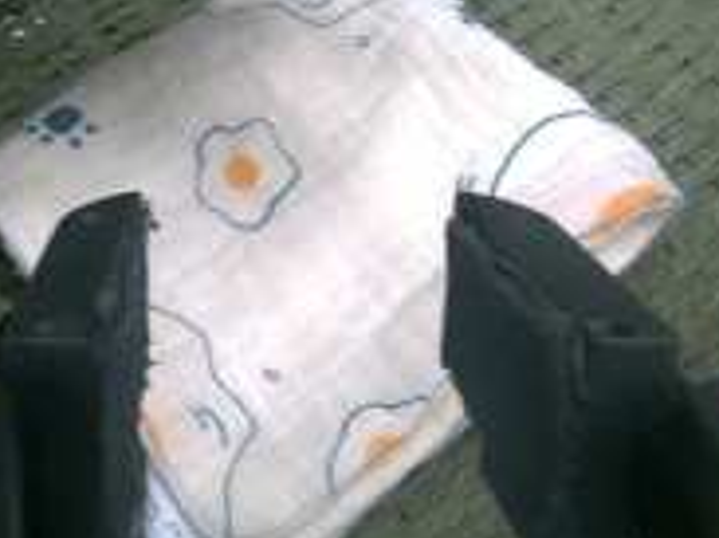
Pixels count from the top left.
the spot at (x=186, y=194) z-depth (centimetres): 21.5
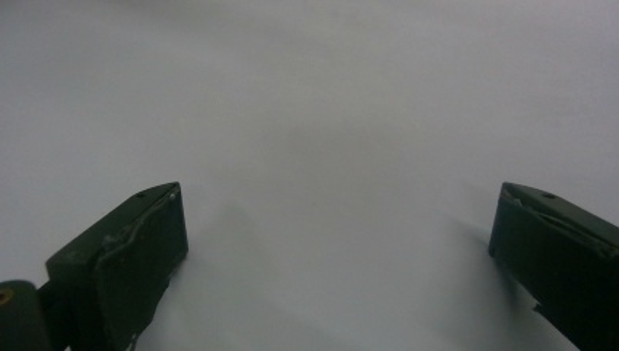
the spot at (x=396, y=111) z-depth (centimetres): 13.4
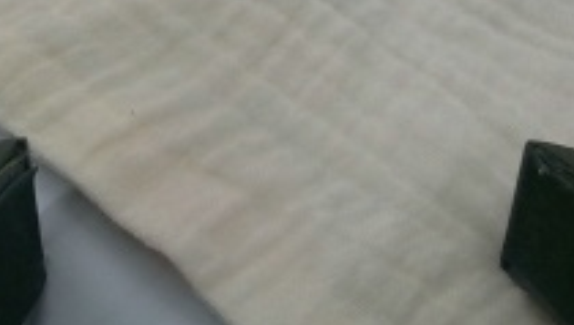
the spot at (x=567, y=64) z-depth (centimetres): 12.8
